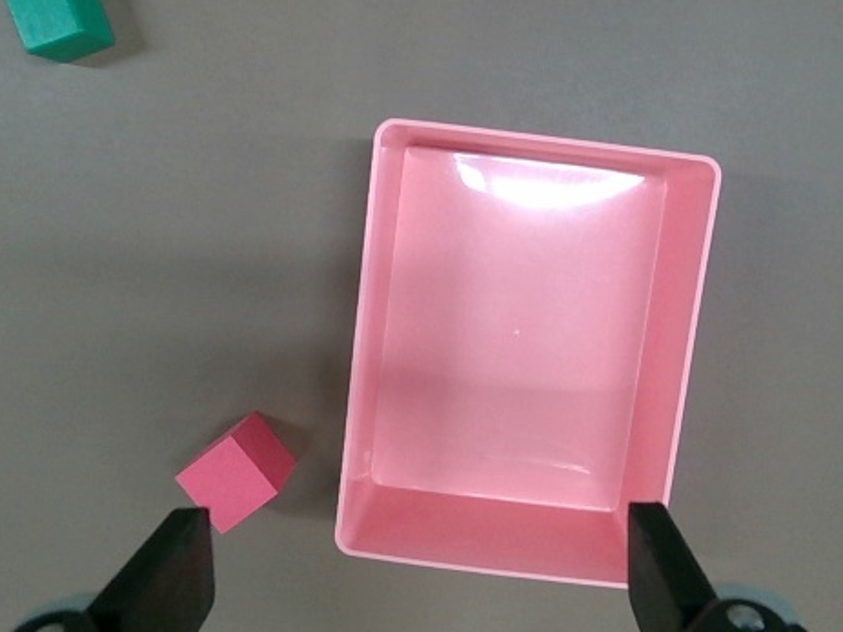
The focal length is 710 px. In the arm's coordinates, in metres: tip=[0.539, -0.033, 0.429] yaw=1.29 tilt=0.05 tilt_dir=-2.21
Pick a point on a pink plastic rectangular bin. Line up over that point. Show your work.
Pink plastic rectangular bin: at (532, 265)
Spot straight below the gripper: (471, 279)
Gap right in the image ≈ 0.051 m
Gap up in the image ≈ 0.012 m
Image right, in the arm's axes = (cos(yaw), sin(yaw)) = (cos(1.29), sin(1.29)) = (0.277, 0.961)
Image up, in the arm's axes = (-sin(yaw), cos(yaw)) = (-0.961, 0.277)
Move = gap right × image right + gap up × image up = 0.051 × (0.277, 0.961) + 0.012 × (-0.961, 0.277) = (0.003, 0.052) m
New position = tip + move = (0.539, -0.033) + (0.003, 0.052) = (0.542, 0.019) m
Length of the move = √(0.003² + 0.052²) = 0.052 m
Lined up before the move (within 0.02 m)? 0.052 ≥ 0.02, so no
